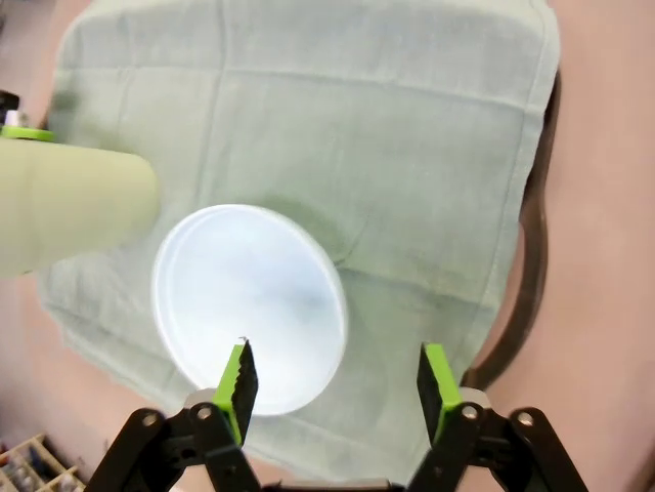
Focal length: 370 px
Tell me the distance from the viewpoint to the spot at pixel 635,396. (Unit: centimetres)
Depth: 17.1 centimetres.
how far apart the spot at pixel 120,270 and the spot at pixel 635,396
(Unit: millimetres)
About 398 millimetres, straight-line.
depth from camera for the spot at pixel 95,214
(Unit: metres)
0.196 metres or so.
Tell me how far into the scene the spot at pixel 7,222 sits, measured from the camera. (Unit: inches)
I'd say 5.2 inches.
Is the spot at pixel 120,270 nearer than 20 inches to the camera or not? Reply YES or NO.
YES
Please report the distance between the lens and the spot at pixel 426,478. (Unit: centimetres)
Estimated at 7.6 centimetres.
